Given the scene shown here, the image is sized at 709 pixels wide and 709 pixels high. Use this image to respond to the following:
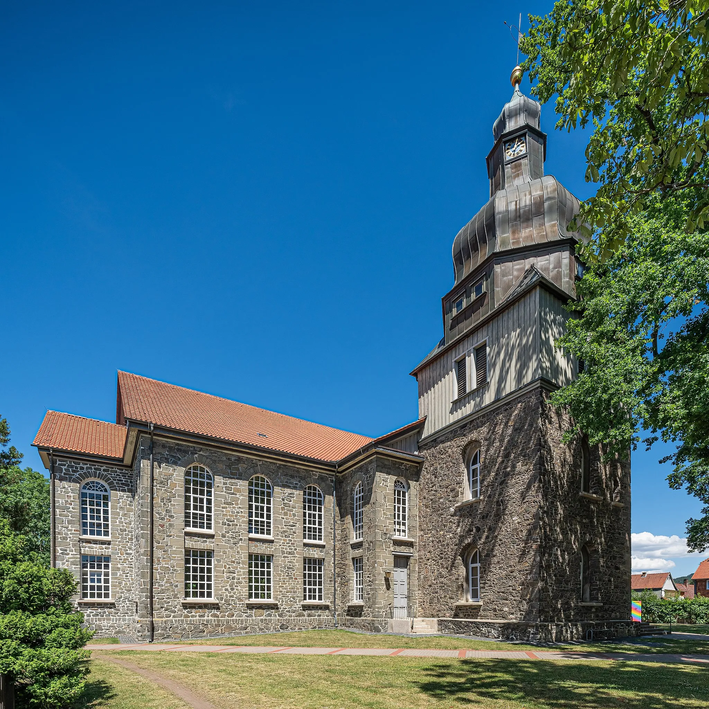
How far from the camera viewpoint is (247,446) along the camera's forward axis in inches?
814

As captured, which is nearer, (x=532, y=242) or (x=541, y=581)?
(x=541, y=581)

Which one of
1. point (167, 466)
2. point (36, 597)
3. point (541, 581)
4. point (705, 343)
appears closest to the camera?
point (36, 597)

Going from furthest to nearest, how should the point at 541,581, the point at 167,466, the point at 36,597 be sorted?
the point at 167,466 → the point at 541,581 → the point at 36,597

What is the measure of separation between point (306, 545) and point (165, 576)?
620 cm

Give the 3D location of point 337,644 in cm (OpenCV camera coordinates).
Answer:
(-50, 833, 1491)

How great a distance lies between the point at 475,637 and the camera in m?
16.7

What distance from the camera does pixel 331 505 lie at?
23156mm

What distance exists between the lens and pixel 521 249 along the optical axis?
19.9m

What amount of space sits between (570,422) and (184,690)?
1382 cm

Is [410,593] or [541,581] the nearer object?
[541,581]

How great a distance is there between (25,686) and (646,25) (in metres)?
10.1

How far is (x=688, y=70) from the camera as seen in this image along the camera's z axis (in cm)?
601

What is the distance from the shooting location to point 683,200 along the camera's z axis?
1234 cm

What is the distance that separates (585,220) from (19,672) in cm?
844

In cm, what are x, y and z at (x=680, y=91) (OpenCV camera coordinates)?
(303, -245, 483)

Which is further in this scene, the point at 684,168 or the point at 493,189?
the point at 493,189

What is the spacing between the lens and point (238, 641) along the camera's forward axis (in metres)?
16.2

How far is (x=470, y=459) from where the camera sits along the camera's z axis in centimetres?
1961

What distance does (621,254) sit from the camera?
48.4ft

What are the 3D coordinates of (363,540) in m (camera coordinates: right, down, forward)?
(0.37, 7.49, 20.92)

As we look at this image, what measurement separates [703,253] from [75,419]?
24.1m

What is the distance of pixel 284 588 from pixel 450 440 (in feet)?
29.4
